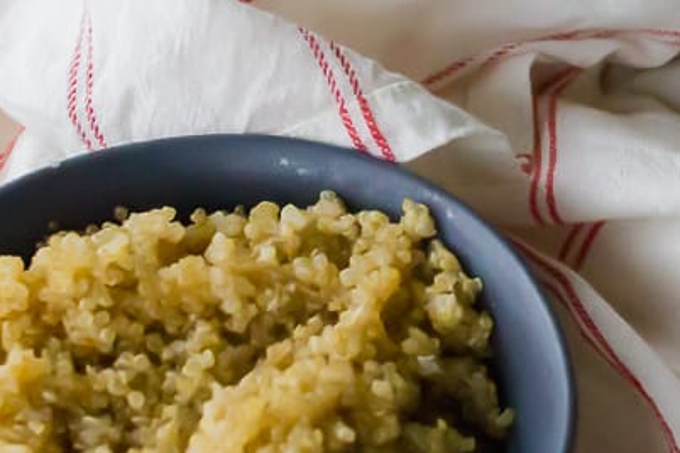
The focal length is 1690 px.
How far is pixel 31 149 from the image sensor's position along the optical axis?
0.46m

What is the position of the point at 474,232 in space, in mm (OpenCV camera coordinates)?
(31, 1, 387)

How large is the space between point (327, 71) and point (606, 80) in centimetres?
10

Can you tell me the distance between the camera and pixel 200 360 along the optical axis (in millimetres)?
356

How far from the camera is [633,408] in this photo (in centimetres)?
42

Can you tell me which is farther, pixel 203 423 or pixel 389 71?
pixel 389 71

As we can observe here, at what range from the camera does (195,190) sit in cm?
41

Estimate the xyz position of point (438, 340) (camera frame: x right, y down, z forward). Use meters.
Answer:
(0.02, 0.03, 0.37)

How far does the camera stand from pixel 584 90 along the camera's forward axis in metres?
0.48

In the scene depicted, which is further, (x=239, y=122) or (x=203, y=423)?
(x=239, y=122)

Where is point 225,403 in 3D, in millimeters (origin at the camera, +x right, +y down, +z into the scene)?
(-22, 34, 335)

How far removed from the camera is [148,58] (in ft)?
1.41

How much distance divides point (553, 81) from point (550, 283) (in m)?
0.07

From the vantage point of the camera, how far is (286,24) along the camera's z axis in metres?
0.43

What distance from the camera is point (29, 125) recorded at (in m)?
0.46

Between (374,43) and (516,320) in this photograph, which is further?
(374,43)

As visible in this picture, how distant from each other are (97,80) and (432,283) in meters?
0.11

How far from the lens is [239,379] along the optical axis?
36cm

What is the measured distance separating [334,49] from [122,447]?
0.12m

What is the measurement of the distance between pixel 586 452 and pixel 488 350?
0.06m

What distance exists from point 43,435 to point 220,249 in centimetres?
5
